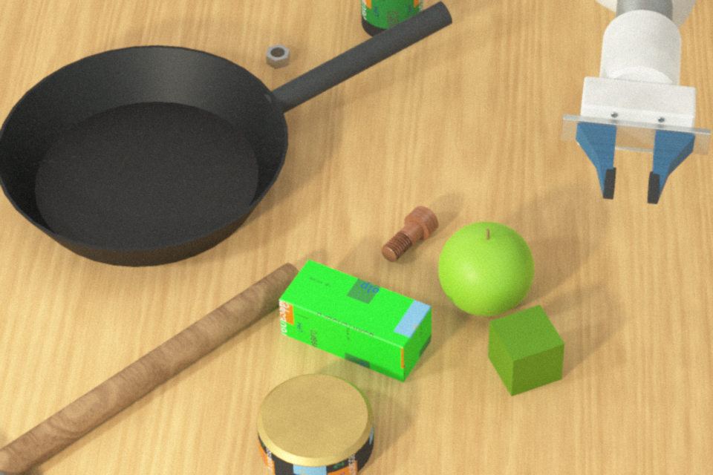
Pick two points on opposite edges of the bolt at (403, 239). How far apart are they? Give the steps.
Actual size ≈ 5.5 cm
Opposite edges: (385, 258), (432, 211)
Size in the image = √((432 - 385)² + (258 - 211)²) = 66 px
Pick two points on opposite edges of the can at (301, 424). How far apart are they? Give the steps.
Actual size ≈ 8.4 cm
Opposite edges: (257, 424), (373, 424)
Size in the image = 373 - 257 = 116 px
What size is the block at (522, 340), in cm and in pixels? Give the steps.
Actual size ≈ 5.9 cm
Opposite edges: (513, 313), (538, 387)
Size in the image = √((538 - 513)² + (387 - 313)²) = 78 px
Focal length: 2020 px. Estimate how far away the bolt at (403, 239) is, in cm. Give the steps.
Distance from the camera = focal length × actual size / size in the image = 2020 × 5.5 / 66 = 168.3 cm
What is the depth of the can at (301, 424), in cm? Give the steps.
Distance from the camera = focal length × actual size / size in the image = 2020 × 8.4 / 116 = 146.3 cm
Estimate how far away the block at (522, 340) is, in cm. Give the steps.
Distance from the camera = focal length × actual size / size in the image = 2020 × 5.9 / 78 = 152.8 cm
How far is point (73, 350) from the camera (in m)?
1.561
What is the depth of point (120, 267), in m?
1.619
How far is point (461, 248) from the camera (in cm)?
153.8
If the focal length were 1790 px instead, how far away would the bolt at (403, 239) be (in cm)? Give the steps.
Distance from the camera = focal length × actual size / size in the image = 1790 × 5.5 / 66 = 149.2 cm
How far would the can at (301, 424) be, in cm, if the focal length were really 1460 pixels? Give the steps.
Distance from the camera = focal length × actual size / size in the image = 1460 × 8.4 / 116 = 105.7 cm
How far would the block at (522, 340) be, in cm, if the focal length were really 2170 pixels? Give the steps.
Distance from the camera = focal length × actual size / size in the image = 2170 × 5.9 / 78 = 164.1 cm
